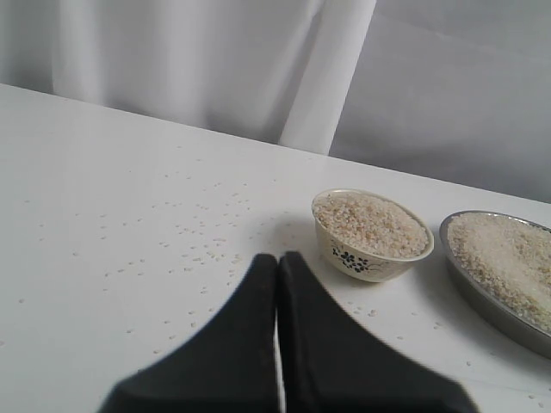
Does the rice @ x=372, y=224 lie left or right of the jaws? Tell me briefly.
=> right
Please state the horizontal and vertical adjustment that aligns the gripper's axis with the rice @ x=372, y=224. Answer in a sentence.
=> Move 10.2 centimeters to the right and 12.0 centimeters down.
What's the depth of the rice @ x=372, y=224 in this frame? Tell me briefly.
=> Looks like 44.5 centimeters.
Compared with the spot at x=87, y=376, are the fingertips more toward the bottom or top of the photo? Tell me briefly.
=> The fingertips are nearer the top of the photo than the spot at x=87, y=376.
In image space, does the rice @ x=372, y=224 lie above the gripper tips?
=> Yes.
